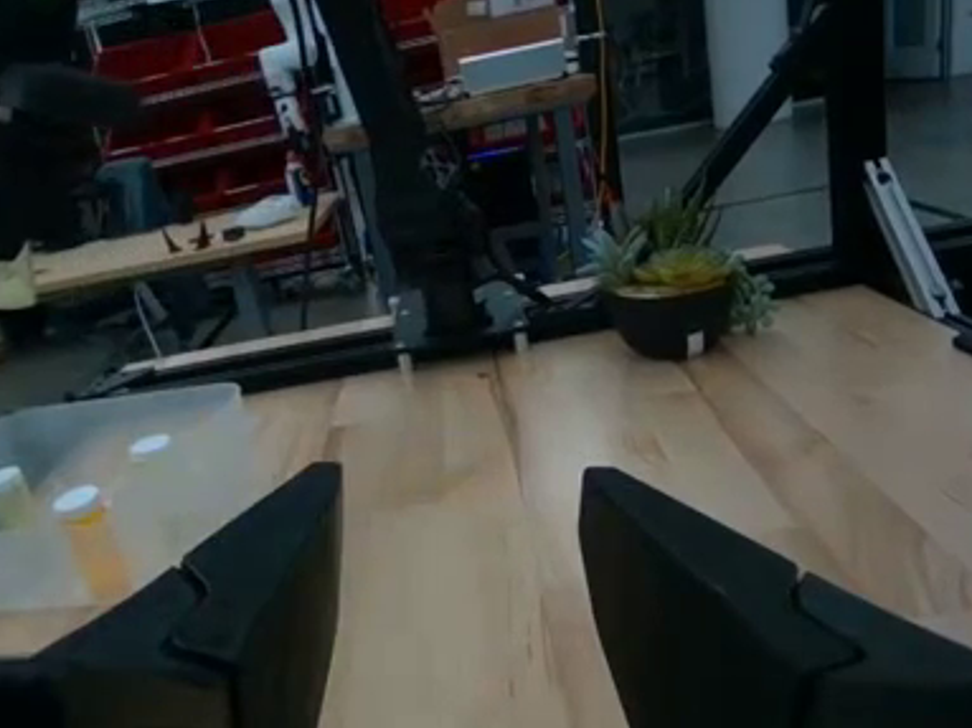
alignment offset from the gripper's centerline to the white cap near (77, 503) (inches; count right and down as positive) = (-8, 7)
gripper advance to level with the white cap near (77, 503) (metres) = 0.31
